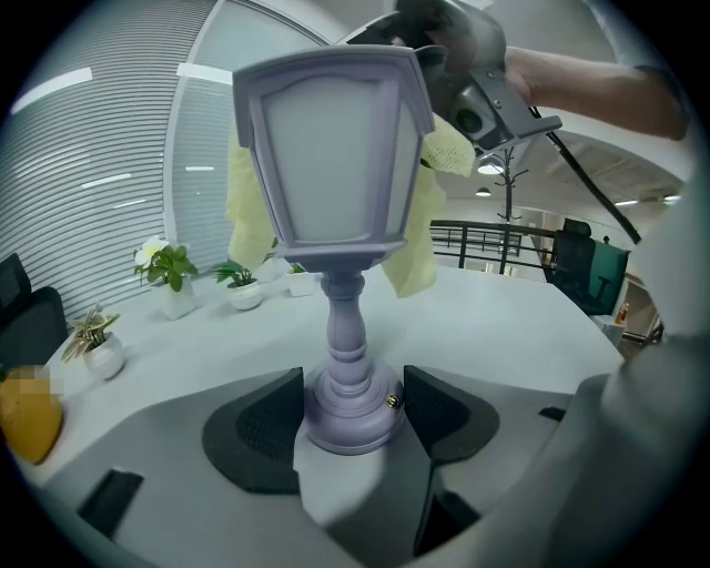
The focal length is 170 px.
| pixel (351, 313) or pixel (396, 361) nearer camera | pixel (351, 313) |
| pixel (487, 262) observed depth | 324.7 cm |
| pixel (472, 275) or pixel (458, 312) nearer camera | pixel (458, 312) |
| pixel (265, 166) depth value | 4.2 cm |
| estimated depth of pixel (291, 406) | 6.9 cm |
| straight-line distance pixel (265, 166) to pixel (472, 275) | 49.1 cm |
